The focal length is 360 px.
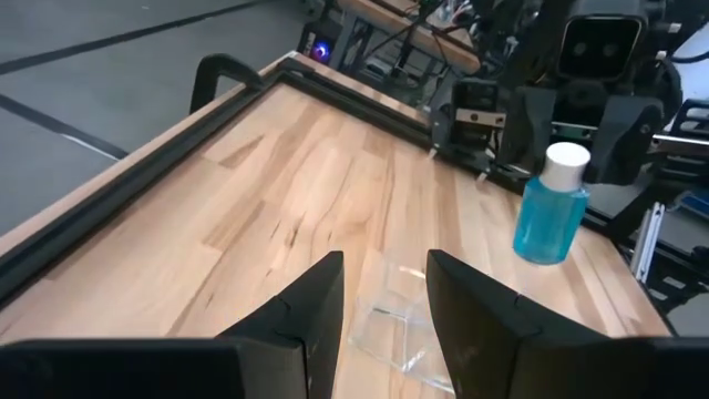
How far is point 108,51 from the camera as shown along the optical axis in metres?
2.068

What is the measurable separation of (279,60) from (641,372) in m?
0.733

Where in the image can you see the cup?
[390,321]

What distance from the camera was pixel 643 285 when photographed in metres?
0.627

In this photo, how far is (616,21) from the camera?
23.2 centimetres

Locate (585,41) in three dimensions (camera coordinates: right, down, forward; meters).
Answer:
(0.158, -0.112, 0.246)

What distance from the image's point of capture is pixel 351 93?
0.707 meters

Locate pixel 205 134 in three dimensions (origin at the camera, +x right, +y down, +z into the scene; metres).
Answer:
(-0.186, -0.084, 0.439)

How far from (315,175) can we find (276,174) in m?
0.056

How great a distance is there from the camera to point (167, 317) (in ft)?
0.877

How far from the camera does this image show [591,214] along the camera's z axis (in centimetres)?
73.7

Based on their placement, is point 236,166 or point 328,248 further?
point 236,166

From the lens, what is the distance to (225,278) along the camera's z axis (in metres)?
0.312

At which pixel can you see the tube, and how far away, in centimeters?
(551, 207), 21.5 centimeters

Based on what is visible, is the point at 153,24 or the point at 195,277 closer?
the point at 195,277

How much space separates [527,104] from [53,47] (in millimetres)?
2521

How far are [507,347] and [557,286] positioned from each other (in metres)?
0.533

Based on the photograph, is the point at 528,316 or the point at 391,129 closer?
the point at 528,316

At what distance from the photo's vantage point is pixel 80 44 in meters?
2.007
